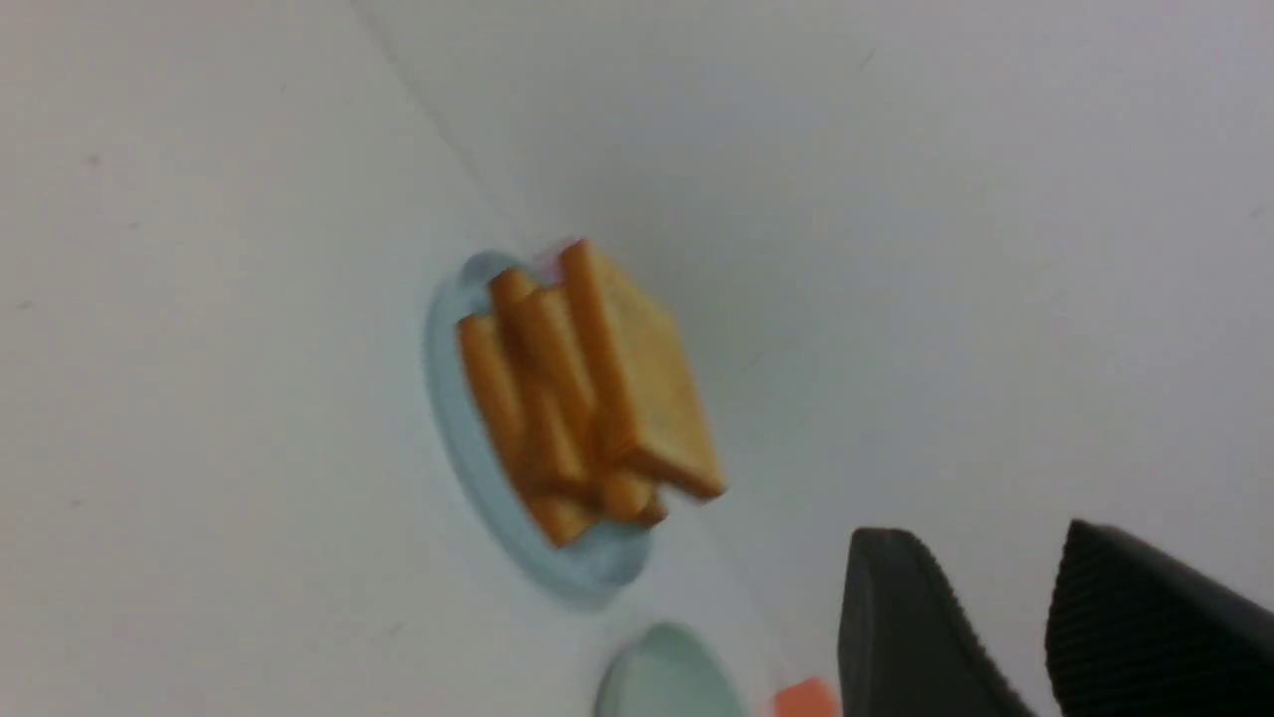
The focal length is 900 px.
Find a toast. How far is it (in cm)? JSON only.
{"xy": [652, 426], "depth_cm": 42.8}
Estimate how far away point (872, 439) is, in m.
0.640
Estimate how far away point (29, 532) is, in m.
0.220
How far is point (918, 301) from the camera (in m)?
0.592
